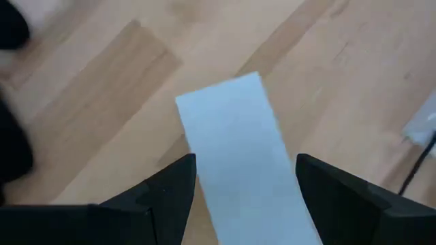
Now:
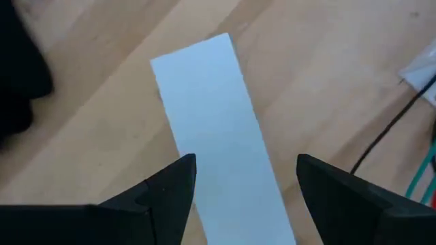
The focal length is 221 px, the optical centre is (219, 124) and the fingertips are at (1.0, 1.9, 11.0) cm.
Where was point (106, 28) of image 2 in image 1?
[101, 94]
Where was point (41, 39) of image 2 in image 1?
[21, 111]
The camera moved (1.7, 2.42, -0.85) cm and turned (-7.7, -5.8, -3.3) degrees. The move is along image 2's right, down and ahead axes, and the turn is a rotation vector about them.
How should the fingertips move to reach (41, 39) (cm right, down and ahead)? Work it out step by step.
Same point in image 1: (21, 111)
Lens distortion: small
With the camera's turn undone = (21, 111) rotated by (7.7, 5.8, 3.3) degrees = (57, 73)
Parallax in y = 73 - 39 = 34 px
Pixels from centre = 73 - 124 = -51 px
Depth = (focal length · move down - pixels from centre · move ahead) / parallax = (221 · 2.42 - (-51) · (-0.85)) / 34 = (534.82 - 43.35) / 34 = 491.47 / 34 = 14.5 cm
Right of the camera ≈ -11.9 cm
Down from the camera ≈ -5.7 cm
Offset = (right, down, depth) - fingertips = (-11.9, -5.7, 14.5) - (1.0, 1.9, 11.0) = (-12.9, -7.6, 3.5) cm
Between the fingers? no
